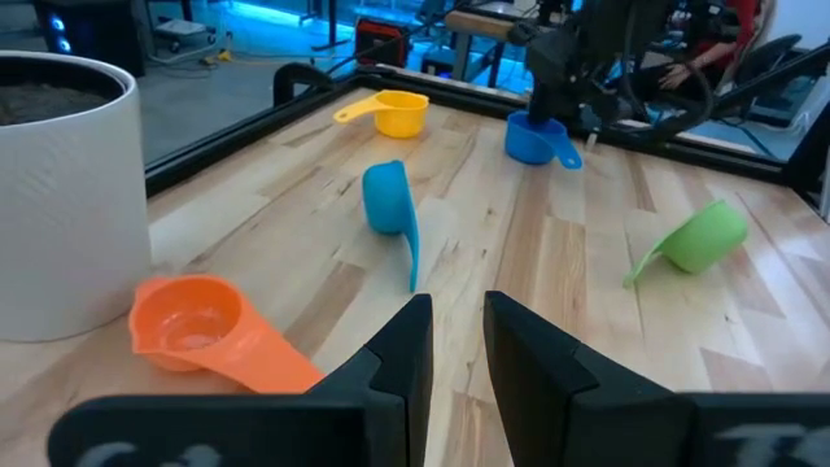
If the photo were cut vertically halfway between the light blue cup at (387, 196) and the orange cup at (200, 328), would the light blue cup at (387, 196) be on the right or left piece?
right

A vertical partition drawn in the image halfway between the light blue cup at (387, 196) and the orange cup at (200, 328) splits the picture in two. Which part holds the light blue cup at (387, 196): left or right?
right

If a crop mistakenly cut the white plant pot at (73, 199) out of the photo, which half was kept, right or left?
right

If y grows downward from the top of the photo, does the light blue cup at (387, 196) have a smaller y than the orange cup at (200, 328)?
yes

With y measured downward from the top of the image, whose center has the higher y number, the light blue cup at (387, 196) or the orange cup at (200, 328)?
the orange cup

